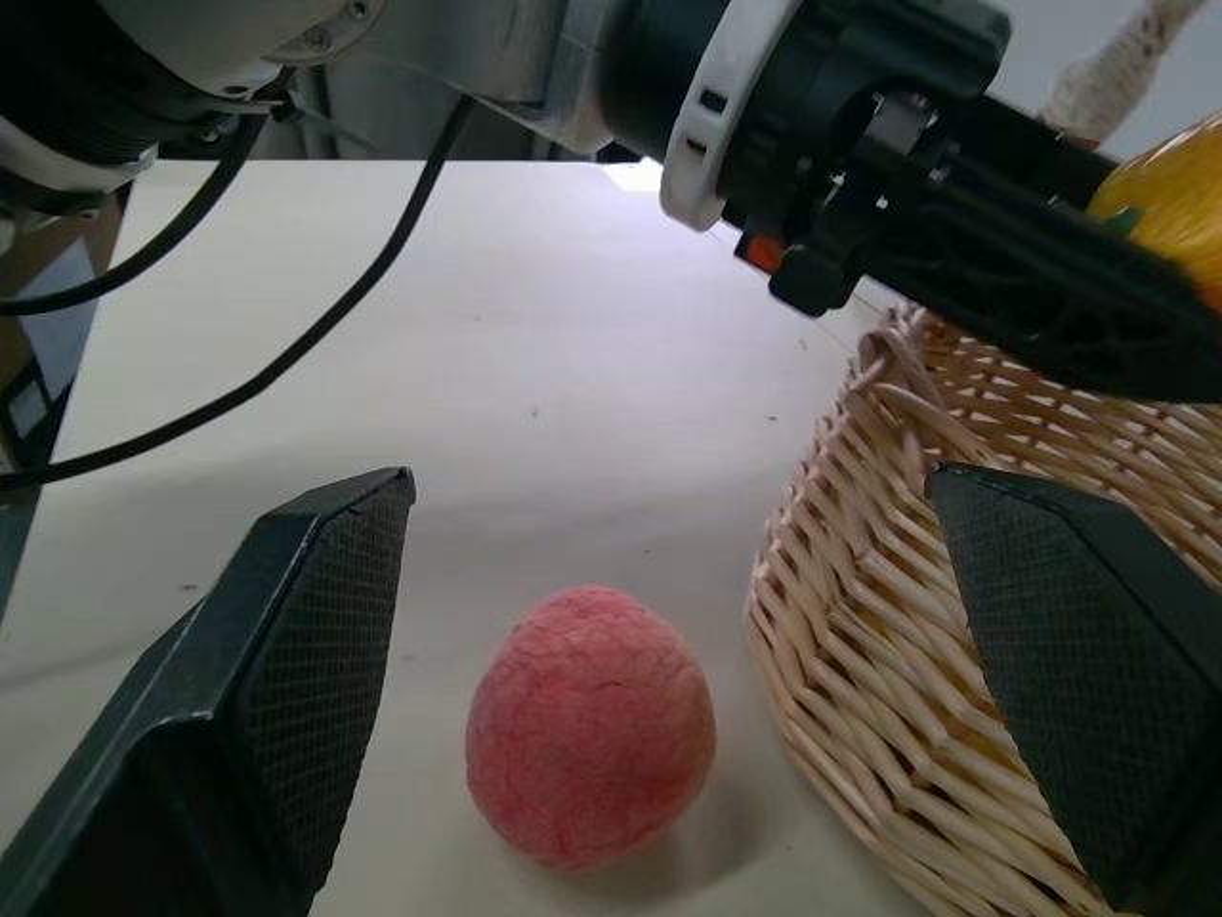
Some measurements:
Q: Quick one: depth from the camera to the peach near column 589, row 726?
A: 161 millimeters.
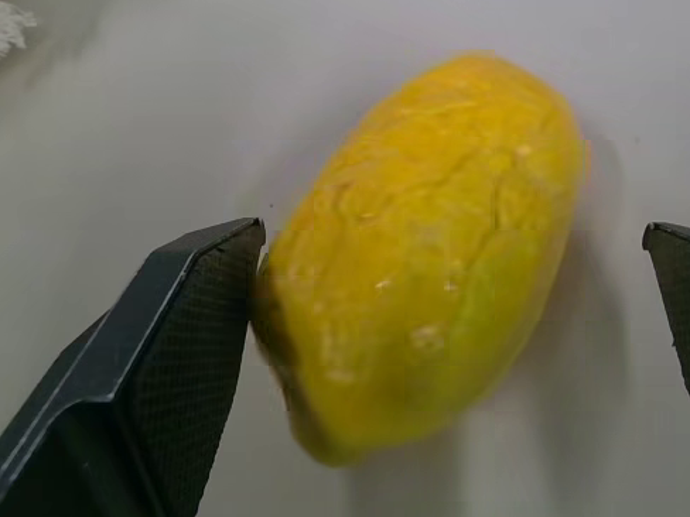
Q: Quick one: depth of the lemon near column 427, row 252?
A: 77 millimeters.
